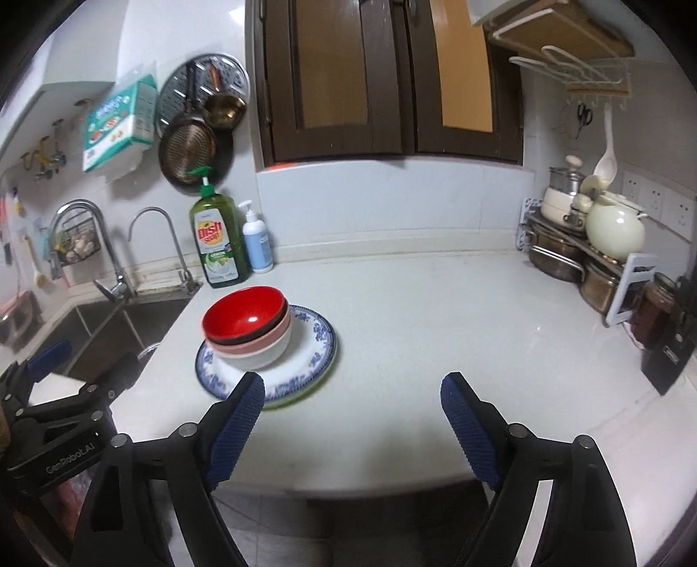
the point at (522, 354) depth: 35.8cm
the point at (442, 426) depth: 27.8cm
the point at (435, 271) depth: 60.4cm
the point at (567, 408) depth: 25.8cm
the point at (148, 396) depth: 31.9cm
